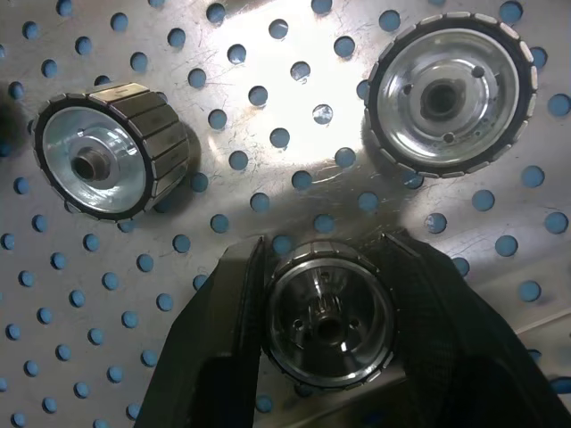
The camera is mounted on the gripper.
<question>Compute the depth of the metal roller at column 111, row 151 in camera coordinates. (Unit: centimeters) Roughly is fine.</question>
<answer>Approximately 10 centimeters.</answer>
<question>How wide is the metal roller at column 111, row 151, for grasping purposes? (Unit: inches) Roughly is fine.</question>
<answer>2 inches</answer>
